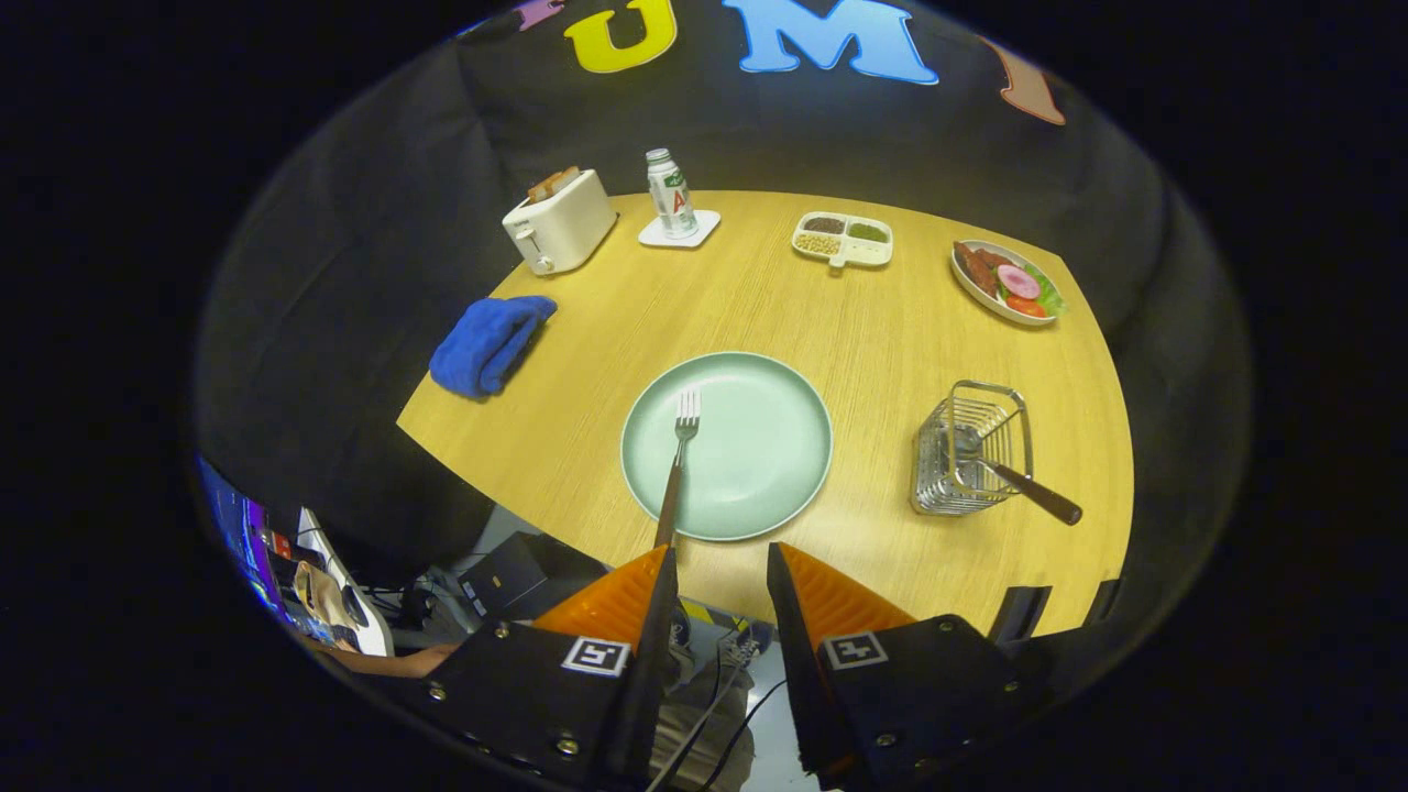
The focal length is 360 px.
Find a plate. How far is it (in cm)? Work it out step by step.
Position in the image: (770, 439)
Endpoints: (622, 447), (832, 447)
Size in pixels = 832 − 622 = 210 px
Actual size ≈ 20.4 cm
Distance = focal length × actual size / size in pixels = 360 × 20.4 / 210 = 35.0 cm
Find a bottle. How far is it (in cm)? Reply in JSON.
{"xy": [670, 194], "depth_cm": 48.5}
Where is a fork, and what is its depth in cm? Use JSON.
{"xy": [678, 469], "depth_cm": 32.2}
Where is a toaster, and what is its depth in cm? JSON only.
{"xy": [558, 220], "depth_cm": 48.6}
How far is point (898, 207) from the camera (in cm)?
56.5
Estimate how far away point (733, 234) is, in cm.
57.2
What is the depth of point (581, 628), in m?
0.082
